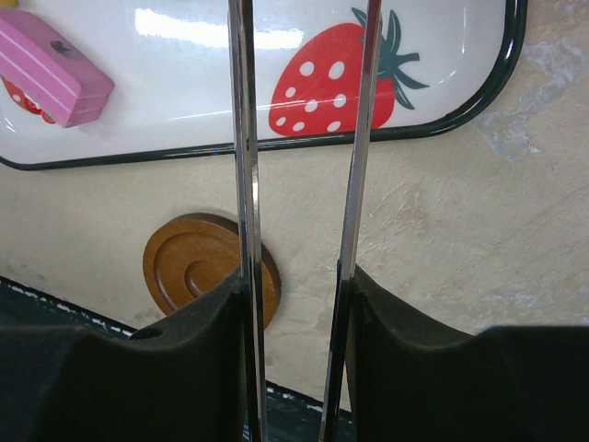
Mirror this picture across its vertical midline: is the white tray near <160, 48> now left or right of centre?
right

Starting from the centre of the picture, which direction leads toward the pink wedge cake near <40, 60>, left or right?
left

